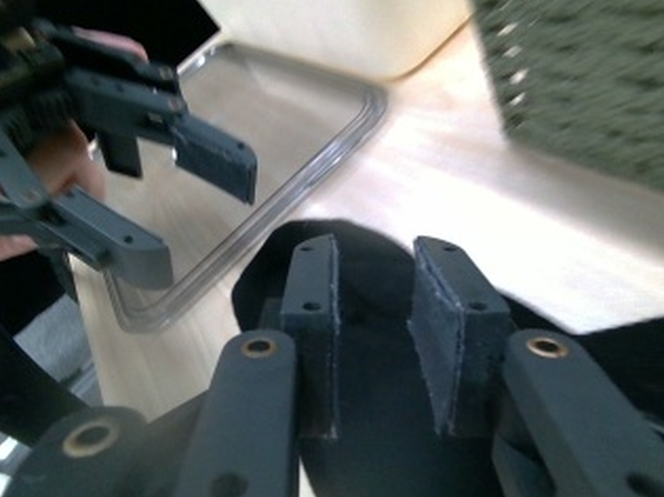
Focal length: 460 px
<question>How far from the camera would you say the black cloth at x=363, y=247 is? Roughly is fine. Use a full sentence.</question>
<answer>The black cloth at x=363, y=247 lies at roughly 21 cm from the camera.</answer>
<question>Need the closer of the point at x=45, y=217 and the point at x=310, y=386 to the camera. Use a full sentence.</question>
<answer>Comparing the point at x=45, y=217 with the point at x=310, y=386, the nearer to the camera is the point at x=310, y=386.</answer>
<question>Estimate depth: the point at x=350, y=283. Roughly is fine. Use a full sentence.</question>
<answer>Looking through the camera, the point at x=350, y=283 is about 19 cm away.</answer>
